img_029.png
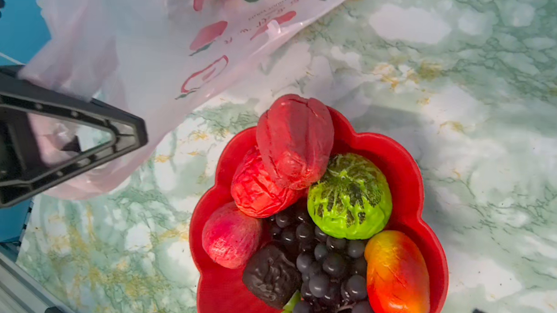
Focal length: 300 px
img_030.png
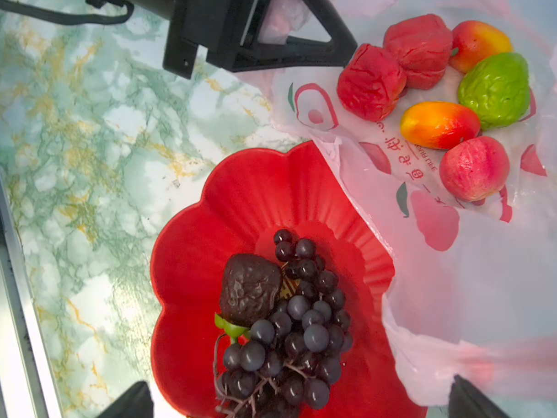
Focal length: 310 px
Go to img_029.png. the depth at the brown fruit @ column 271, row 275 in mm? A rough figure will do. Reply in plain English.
The brown fruit @ column 271, row 275 is at a depth of 283 mm.

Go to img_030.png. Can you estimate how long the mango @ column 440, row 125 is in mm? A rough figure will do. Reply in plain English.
The span of the mango @ column 440, row 125 along its longest direction is 79 mm.

